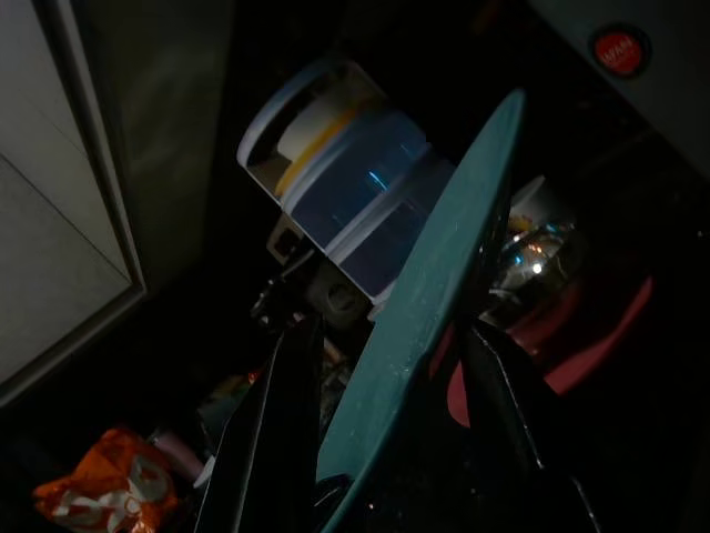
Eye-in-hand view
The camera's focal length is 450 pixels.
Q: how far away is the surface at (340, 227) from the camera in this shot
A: Around 66.2 cm
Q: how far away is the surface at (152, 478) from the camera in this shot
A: Around 126.9 cm
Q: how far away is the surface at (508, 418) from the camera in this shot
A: Around 7.7 cm
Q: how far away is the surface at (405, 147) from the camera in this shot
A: Around 63.3 cm
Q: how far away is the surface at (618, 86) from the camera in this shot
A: Around 36.0 cm
